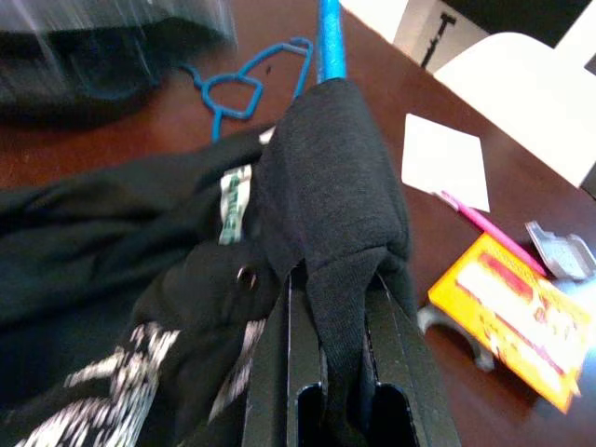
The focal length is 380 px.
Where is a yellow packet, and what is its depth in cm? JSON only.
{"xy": [516, 317], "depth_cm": 27.9}
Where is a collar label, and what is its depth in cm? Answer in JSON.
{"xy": [230, 204], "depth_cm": 26.1}
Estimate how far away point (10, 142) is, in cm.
29.5
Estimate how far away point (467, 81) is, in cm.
69.6
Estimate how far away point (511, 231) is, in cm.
36.8
